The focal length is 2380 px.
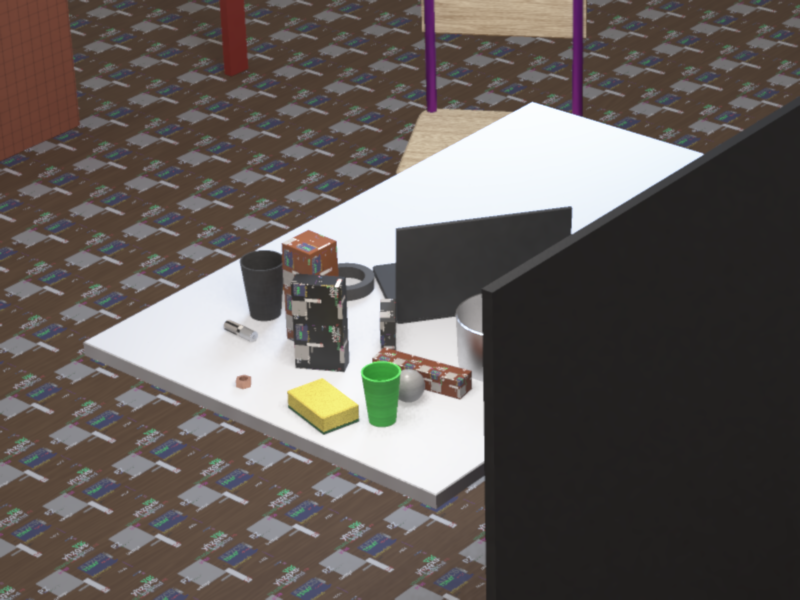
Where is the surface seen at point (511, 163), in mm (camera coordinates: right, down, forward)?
(229, -281, 4896)

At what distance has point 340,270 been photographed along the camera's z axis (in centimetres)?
446.4

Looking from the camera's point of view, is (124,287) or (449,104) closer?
(124,287)

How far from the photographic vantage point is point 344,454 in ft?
12.880

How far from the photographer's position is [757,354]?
4251 mm

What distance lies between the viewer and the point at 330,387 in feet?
13.286

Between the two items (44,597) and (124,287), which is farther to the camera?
(124,287)

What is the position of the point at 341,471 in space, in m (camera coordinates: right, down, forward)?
(-0.136, 0.398, 5.528)

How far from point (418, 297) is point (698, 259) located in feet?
1.826

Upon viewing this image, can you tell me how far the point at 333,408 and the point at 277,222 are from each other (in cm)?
273.0

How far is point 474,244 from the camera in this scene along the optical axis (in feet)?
13.916

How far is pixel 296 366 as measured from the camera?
164.42 inches

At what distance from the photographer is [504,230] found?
423.8cm

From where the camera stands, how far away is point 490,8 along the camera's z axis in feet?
19.782

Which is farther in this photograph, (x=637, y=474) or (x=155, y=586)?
(x=155, y=586)

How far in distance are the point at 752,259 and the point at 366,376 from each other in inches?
27.99

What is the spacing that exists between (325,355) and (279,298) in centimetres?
21.7
